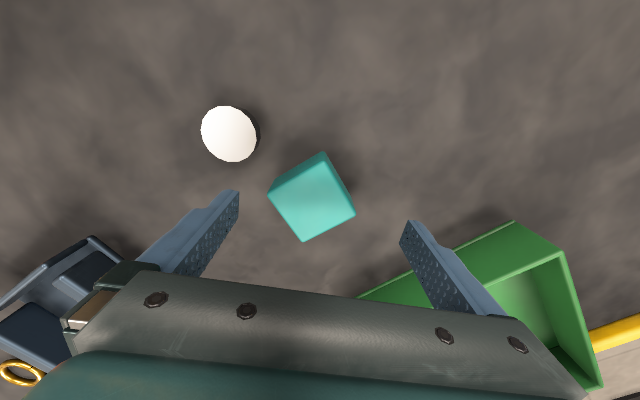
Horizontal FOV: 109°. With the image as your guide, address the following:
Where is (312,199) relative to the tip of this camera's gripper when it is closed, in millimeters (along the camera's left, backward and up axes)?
(8, -13, 13)

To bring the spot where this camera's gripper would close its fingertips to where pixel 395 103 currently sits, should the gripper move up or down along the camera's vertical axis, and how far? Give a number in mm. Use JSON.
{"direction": "up", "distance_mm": 85}

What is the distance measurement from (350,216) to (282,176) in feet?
0.20

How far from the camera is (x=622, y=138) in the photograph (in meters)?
0.18

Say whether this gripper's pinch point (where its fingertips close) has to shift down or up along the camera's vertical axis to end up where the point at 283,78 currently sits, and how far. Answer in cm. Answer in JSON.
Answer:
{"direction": "up", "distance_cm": 10.0}

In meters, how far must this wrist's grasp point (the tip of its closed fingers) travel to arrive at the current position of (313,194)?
0.02

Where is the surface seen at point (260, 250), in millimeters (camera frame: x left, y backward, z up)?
(59, -225, -50)

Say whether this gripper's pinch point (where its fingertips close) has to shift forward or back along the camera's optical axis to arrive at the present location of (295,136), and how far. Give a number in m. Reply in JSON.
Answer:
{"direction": "forward", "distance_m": 0.029}

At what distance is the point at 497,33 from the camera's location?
6.08 inches

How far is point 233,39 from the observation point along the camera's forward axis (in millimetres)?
155

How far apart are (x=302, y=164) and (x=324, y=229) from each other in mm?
53

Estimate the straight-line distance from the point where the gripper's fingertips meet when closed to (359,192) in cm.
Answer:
6.1

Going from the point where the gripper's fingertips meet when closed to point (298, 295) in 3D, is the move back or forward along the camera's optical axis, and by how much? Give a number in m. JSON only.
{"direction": "back", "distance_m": 0.090}

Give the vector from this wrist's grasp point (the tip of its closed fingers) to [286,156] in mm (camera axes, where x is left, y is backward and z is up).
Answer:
(30, -35, 48)

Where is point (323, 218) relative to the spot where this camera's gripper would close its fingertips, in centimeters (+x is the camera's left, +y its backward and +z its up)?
(0.0, -1.9, -0.2)

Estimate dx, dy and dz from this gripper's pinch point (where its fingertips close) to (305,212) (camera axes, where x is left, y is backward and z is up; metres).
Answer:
(0.013, -0.017, 0.003)

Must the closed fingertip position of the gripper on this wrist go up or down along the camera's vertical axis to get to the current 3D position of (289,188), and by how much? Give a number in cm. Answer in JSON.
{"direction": "up", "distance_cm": 2.0}

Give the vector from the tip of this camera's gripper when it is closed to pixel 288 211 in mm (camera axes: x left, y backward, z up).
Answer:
(26, -16, 4)

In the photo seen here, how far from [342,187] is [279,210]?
49mm

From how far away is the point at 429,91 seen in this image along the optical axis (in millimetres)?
169
